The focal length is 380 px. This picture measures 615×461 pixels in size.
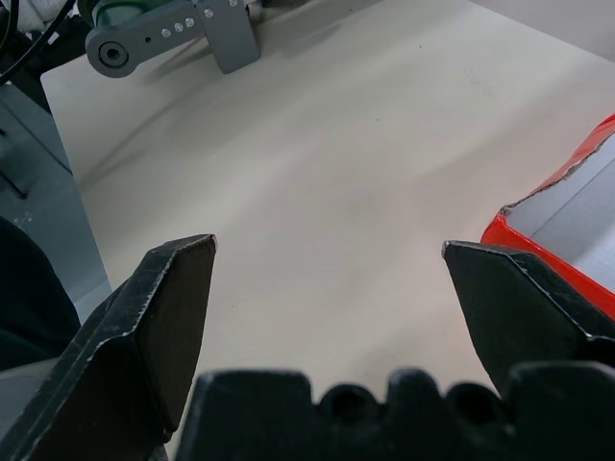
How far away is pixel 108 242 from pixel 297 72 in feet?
0.655

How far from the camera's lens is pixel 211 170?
0.270 meters

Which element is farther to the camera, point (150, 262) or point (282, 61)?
point (282, 61)

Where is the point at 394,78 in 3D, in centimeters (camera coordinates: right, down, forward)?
(7.0, -11.6, 28.9)

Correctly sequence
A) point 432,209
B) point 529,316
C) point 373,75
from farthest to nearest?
point 373,75 > point 432,209 > point 529,316

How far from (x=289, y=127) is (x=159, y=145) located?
10.6 centimetres

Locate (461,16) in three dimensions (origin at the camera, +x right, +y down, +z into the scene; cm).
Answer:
(13.4, -18.0, 31.7)

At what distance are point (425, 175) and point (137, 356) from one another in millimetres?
203

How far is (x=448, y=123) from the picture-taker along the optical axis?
0.819 ft

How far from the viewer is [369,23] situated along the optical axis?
0.339 meters

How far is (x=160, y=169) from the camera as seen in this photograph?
0.929 ft

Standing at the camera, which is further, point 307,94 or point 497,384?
point 307,94

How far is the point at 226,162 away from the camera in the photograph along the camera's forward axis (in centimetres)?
27.1

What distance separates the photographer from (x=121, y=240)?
0.821 feet

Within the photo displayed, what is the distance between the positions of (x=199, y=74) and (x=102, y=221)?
0.542ft

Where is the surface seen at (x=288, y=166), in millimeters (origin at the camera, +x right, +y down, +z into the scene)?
(-9, -42, 254)

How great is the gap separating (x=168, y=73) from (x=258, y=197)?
0.197 metres

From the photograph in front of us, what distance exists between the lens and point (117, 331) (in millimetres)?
57

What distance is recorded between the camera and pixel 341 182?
236mm

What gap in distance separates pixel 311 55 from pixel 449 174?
0.176 meters

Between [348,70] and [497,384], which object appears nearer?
[497,384]

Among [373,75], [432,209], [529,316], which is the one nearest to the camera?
[529,316]

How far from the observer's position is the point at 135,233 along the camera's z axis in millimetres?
250
